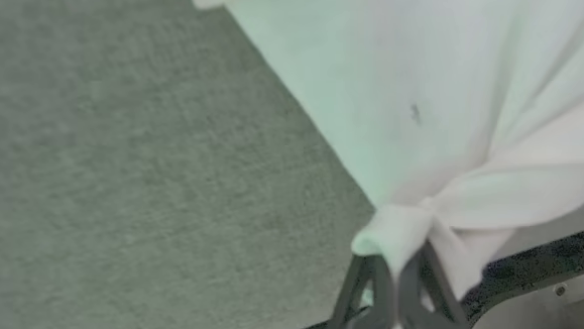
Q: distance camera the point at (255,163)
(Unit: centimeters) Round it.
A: Roughly 11 cm.
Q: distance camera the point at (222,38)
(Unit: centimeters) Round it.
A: Roughly 10 cm.
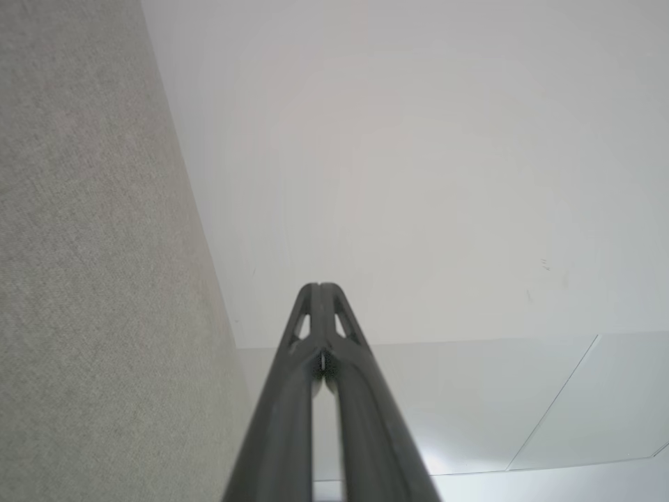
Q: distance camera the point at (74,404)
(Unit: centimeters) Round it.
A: Roughly 19 cm.
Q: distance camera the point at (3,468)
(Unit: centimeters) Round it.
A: Roughly 15 cm.
